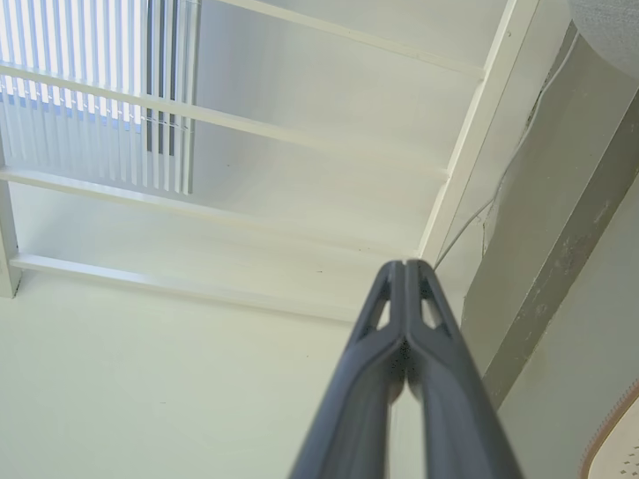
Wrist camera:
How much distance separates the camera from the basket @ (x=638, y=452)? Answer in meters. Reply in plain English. The basket @ (x=638, y=452) has a depth from the camera of 0.407 m.
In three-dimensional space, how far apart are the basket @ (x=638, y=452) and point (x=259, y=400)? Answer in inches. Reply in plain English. The 3D distance between the basket @ (x=638, y=452) and point (x=259, y=400) comes to 29.2 in.
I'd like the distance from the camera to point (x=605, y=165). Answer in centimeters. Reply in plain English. The distance between the lens and point (x=605, y=165) is 61.0 cm.
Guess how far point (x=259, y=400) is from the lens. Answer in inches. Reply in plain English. Measured from the camera, point (x=259, y=400) is 38.3 in away.
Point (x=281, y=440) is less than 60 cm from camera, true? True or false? False
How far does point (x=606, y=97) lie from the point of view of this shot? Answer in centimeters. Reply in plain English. The depth of point (x=606, y=97) is 61.8 cm.
